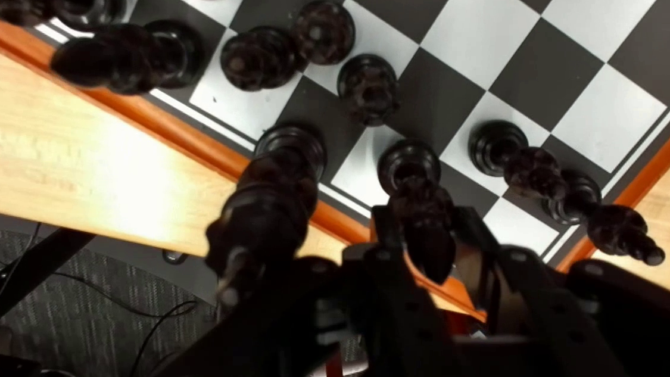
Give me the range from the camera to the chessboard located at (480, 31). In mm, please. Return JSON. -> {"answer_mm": 201}
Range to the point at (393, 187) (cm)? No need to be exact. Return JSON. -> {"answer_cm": 20}
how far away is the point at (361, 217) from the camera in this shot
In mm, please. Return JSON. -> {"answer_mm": 233}
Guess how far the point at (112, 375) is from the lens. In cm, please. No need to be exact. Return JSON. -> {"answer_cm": 150}
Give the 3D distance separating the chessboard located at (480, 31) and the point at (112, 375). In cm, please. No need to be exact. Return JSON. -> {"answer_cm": 169}
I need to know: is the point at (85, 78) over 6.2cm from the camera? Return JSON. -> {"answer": true}
